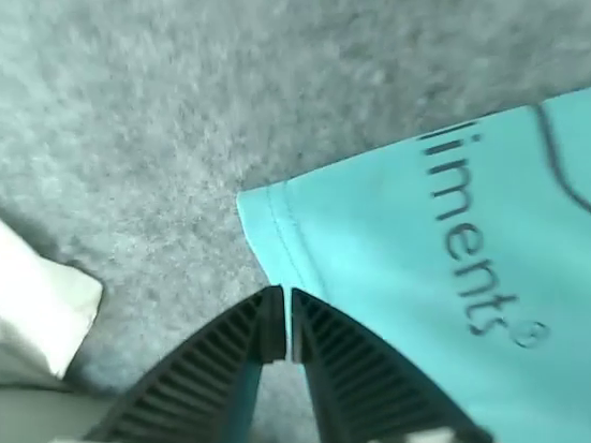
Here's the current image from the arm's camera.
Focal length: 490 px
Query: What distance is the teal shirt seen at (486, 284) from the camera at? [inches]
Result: Roughly 6 inches
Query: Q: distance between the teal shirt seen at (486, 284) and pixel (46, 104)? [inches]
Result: Roughly 6 inches
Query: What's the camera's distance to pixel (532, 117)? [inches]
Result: Roughly 6 inches
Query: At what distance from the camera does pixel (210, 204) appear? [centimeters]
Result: Roughly 16 centimeters
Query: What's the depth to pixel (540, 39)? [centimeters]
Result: Roughly 14 centimeters
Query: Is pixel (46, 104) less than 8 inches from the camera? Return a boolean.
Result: True
